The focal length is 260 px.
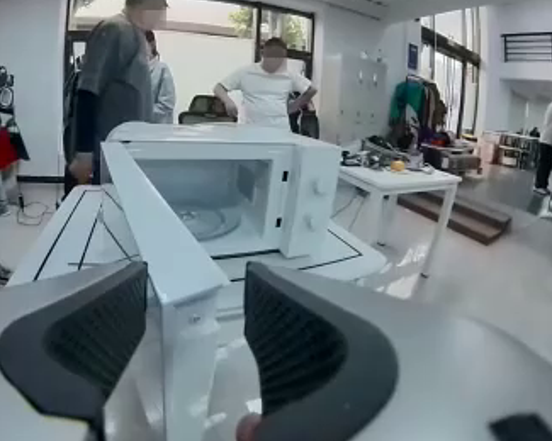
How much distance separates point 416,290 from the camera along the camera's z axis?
203.4 centimetres

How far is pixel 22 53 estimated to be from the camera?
1565 millimetres

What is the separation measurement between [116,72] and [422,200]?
12.905 feet

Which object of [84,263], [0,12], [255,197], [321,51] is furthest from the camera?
[321,51]

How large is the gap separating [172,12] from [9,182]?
118.56 inches

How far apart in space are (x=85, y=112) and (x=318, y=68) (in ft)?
11.748

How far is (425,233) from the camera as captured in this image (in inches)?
114.69

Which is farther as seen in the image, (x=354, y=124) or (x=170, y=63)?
(x=354, y=124)

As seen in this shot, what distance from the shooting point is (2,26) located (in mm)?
1254

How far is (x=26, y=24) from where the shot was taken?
1.417 metres

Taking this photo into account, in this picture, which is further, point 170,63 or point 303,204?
point 170,63

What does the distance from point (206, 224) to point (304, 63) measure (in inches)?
151.31

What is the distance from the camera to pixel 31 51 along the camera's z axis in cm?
161.4

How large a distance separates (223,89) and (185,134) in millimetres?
1682

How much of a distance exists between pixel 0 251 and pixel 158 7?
79.56 inches

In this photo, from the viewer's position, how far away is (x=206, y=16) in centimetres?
257.4

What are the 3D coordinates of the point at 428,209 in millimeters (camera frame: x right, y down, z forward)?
(1980, -53, 3348)

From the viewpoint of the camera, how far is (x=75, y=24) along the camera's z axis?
6.123ft

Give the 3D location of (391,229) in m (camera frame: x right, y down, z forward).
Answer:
(1.267, 0.140, 2.941)

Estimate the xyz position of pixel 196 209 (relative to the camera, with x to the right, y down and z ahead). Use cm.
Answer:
(-20.4, -2.3, 65.2)

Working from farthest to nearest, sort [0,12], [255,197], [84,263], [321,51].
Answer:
1. [321,51]
2. [0,12]
3. [255,197]
4. [84,263]

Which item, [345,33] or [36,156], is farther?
[345,33]

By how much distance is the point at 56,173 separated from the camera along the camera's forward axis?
2436 millimetres
